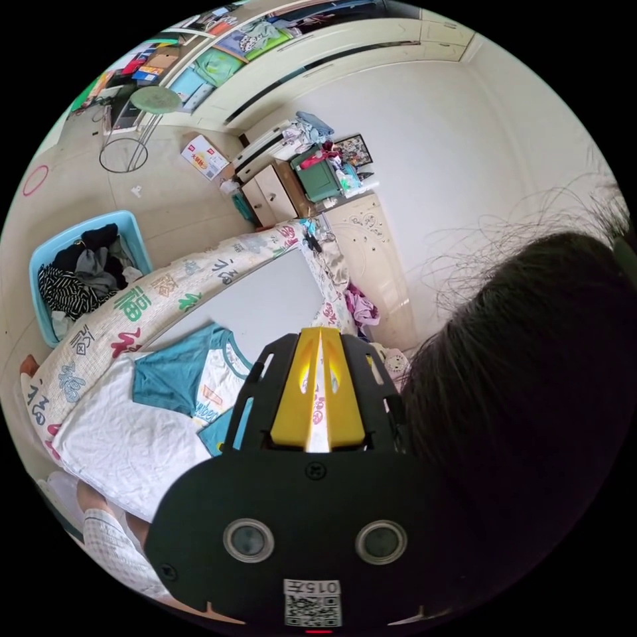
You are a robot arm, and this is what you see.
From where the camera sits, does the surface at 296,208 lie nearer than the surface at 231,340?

No

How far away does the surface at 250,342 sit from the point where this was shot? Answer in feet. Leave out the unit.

2.2

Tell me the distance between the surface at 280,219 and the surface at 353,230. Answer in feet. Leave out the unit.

2.3

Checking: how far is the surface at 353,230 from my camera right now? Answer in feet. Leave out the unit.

5.3

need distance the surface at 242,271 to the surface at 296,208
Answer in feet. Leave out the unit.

2.8

